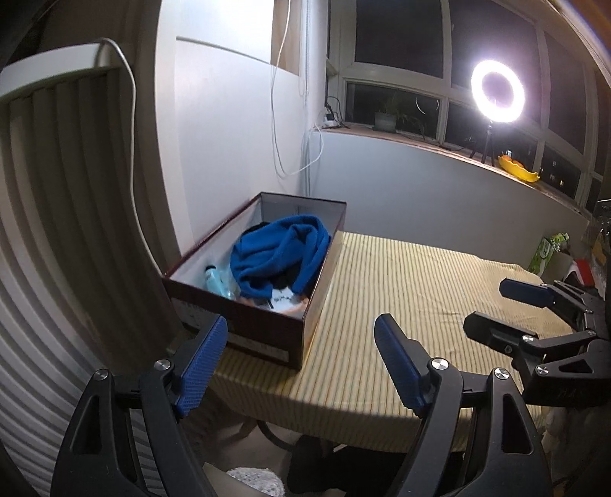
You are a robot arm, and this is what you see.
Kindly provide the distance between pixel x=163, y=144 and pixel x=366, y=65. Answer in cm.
About 146.5 cm

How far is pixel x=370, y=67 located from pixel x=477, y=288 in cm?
About 141.6 cm

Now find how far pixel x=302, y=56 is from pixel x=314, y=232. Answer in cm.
About 69.2 cm

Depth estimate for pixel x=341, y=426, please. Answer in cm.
About 23.9 cm

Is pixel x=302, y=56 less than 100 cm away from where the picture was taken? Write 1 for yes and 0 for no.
1

